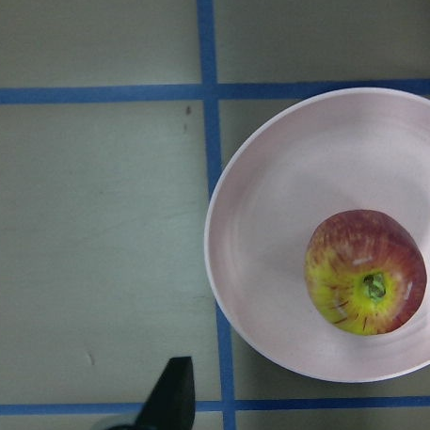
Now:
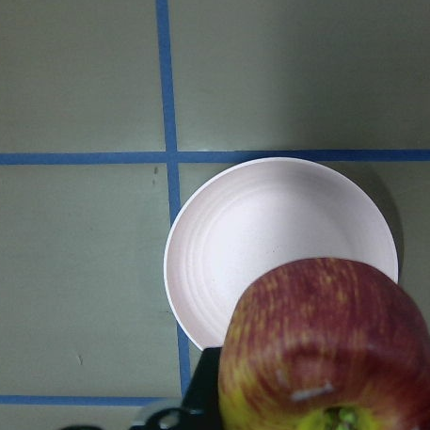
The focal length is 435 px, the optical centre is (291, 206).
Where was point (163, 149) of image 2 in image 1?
[198, 80]
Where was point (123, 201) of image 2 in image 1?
[144, 154]
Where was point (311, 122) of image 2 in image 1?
[401, 42]
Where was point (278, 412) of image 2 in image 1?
moved
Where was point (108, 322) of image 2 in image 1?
[127, 311]
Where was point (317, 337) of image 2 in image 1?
moved
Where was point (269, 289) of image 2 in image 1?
moved
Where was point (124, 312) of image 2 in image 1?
[147, 299]
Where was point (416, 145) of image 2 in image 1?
out of view
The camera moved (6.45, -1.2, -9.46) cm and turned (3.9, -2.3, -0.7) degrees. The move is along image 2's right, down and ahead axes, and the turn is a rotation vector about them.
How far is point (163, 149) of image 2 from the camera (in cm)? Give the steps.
Same point in image 1: (198, 80)
Lens distortion: small
Without the rotation = (198, 80) rotated by (-3.9, 2.3, 0.7) degrees = (219, 111)
Shift in x = 219 - 163 = 56 px
Pixels from centre = 219 - 291 = -72 px
Depth = (focal length * move right - pixels from centre * move ahead) / shift = (435 * 6.45 - (-72) * (-9.46)) / 56 = (2805.75 - 681.12) / 56 = 2124.63 / 56 = 37.9 cm
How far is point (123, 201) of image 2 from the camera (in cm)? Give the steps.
Same point in image 1: (144, 154)
Lens distortion: small
Without the rotation = (144, 154) rotated by (-3.9, 2.3, 0.7) degrees = (164, 183)
Shift in x = 164 - 123 = 41 px
Pixels from centre = 164 - 291 = -127 px
Depth = (focal length * move right - pixels from centre * move ahead) / shift = (435 * 6.45 - (-127) * (-9.46)) / 41 = (2805.75 - 1201.42) / 41 = 1604.33 / 41 = 39.1 cm
